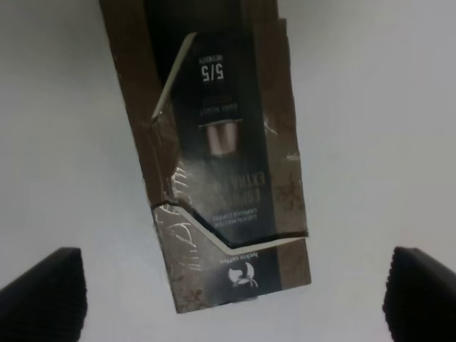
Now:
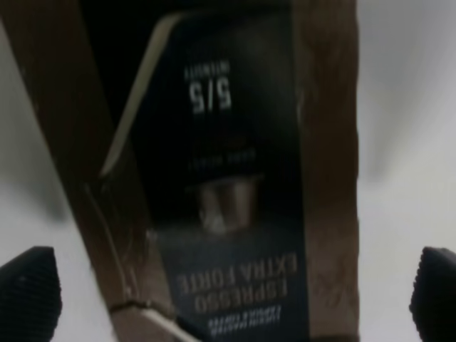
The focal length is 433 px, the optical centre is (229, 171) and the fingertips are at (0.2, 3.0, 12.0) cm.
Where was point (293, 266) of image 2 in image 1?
[262, 180]
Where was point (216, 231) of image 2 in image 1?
[216, 153]
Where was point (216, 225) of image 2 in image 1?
[216, 149]
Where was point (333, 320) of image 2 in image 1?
[290, 220]
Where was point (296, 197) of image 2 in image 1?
[261, 134]
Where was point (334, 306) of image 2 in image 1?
[290, 210]
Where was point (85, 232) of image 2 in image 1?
[141, 155]
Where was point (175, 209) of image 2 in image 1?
[193, 139]
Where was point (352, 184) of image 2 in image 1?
[293, 128]
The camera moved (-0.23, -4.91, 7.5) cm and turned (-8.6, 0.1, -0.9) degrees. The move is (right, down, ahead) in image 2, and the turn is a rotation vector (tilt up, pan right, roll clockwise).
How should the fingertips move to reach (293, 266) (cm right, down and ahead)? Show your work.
Same point in image 1: (262, 180)
Lens distortion: small
Corrected for the turn = (262, 180) rotated by (8.6, -0.1, 0.9) degrees = (262, 115)
Disparity in y = 115 - 266 = -151 px
Pixels from centre = 115 - 171 = -56 px
Depth = (focal length × move down - pixels from centre × move ahead) / disparity = (433 × (-4.91) - (-56) × 7.5) / (-151) = (-2126.03 - (-420)) / (-151) = -1706.03 / (-151) = 11.3 cm
Right of the camera = (x - centre x) × depth / focal length = (293 - 229) × 11.3 / 433 = 1.7 cm
Down from the camera = (y - centre y) × depth / focal length = (266 - 171) × 11.3 / 433 = 2.5 cm
From the fingertips = (right, down, depth) - fingertips = (1.7, 2.5, 11.3) - (0.2, 3.0, 12.0) = (1.5, -0.5, -0.7) cm
Between the fingers? yes
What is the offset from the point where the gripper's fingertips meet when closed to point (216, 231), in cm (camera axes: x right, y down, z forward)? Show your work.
Same point in image 1: (216, 153)
Lens distortion: small
Corrected for the turn = (216, 153) rotated by (8.6, -0.1, 0.9) degrees = (216, 87)
Disparity in y = 87 - 231 = -144 px
Pixels from centre = 87 - 171 = -84 px
Depth = (focal length × move down - pixels from centre × move ahead) / disparity = (433 × (-4.91) - (-84) × 7.5) / (-144) = (-2126.03 - (-630)) / (-144) = -1496.03 / (-144) = 10.4 cm
Right of the camera = (x - centre x) × depth / focal length = (216 - 229) × 10.4 / 433 = -0.3 cm
Down from the camera = (y - centre y) × depth / focal length = (231 - 171) × 10.4 / 433 = 1.4 cm
From the fingertips = (right, down, depth) - fingertips = (-0.3, 1.4, 10.4) - (0.2, 3.0, 12.0) = (-0.5, -1.6, -1.6) cm
Between the fingers? no
